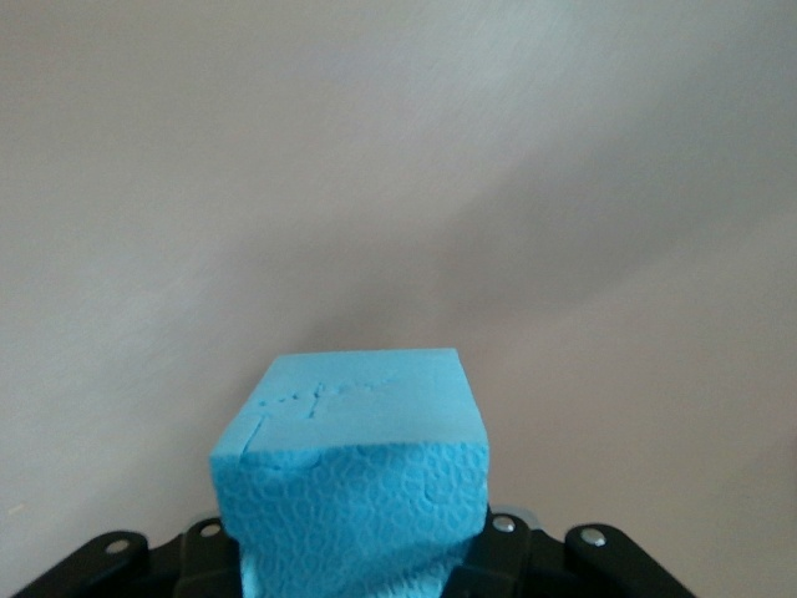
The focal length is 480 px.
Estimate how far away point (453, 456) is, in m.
0.10
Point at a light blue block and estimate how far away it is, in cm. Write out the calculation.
Pixel: (350, 464)
Edges: (213, 479), (486, 471)
Apparent size = √((486 − 213)² + (479 − 471)²) = 273 px
Physical size ≈ 5.8 cm
Distance = focal length × physical size / apparent size = 480 × 5.8 / 273 = 10.2 cm
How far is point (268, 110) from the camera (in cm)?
24.7
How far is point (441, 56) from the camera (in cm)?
24.2
